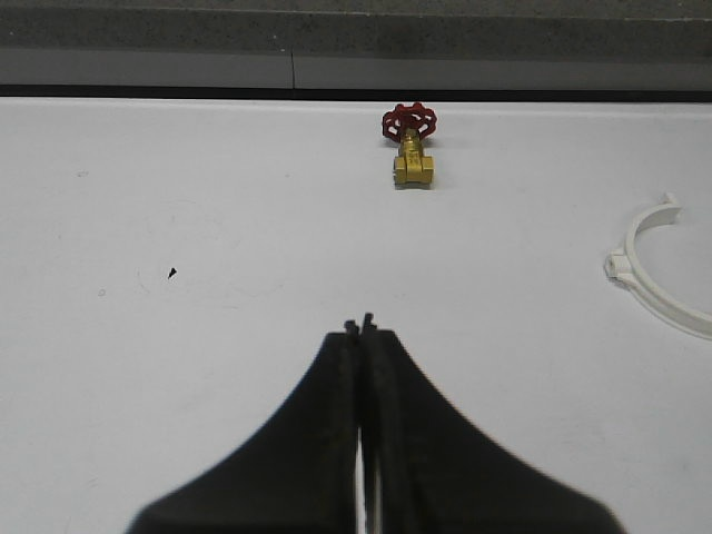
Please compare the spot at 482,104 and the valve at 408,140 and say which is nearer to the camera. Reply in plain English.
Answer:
It's the valve at 408,140.
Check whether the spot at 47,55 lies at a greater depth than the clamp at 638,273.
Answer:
Yes
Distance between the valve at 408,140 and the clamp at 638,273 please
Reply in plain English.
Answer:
That's roughly 21.5 centimetres.
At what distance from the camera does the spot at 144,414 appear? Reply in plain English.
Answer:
It's about 34.7 centimetres away.
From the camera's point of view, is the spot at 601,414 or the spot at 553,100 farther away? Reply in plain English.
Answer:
The spot at 553,100 is the more distant one.
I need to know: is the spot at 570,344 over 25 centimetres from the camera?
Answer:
Yes
